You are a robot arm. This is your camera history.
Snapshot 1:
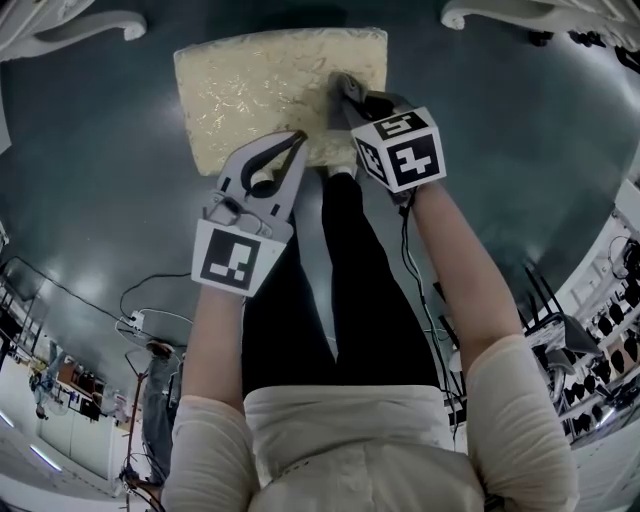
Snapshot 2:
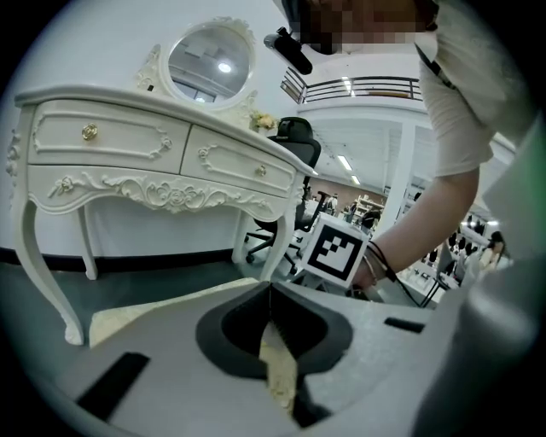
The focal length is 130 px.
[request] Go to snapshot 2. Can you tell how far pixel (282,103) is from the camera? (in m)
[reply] Maybe 2.227 metres.
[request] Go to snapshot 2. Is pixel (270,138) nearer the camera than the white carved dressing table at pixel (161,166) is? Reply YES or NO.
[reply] NO
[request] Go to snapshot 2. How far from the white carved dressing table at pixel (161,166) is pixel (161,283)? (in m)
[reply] Close to 0.686 metres.
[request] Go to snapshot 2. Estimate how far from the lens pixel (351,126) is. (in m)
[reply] Looks like 2.125 metres.
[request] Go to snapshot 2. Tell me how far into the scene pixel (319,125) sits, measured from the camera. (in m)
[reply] Roughly 2.613 metres.
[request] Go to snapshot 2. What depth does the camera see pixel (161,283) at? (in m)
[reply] I'd say 0.532 metres.
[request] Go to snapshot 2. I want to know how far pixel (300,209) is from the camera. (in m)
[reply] Pixel (300,209) sits about 0.887 metres away.
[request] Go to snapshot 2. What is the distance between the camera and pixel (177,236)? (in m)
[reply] Estimated at 0.642 metres.
